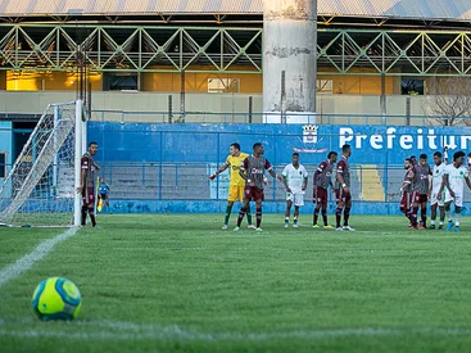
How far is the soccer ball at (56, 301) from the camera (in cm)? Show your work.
Edges: (32, 298), (82, 298)
Real size ≈ 34.6 cm
Size in the image = 82 - 32 = 50 px
Focal length ≈ 1210 px
Distance = focal length × real size / size in the image = 1210 × 34.6 / 50 = 837.3 cm
